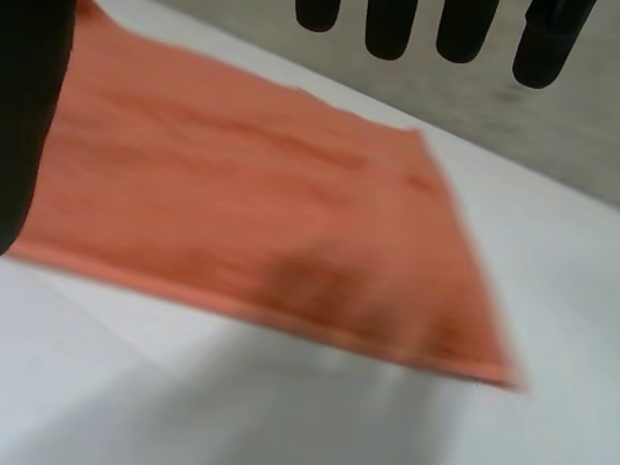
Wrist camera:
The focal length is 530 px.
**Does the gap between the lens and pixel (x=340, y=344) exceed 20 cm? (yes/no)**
Yes

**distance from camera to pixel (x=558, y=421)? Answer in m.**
Roughly 0.260 m

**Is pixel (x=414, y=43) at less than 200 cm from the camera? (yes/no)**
Yes

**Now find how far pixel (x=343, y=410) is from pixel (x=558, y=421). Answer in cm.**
Roughly 11.4 cm

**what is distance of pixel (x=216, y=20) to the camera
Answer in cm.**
Roughly 76.3 cm

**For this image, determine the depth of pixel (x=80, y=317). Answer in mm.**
Roughly 225 mm

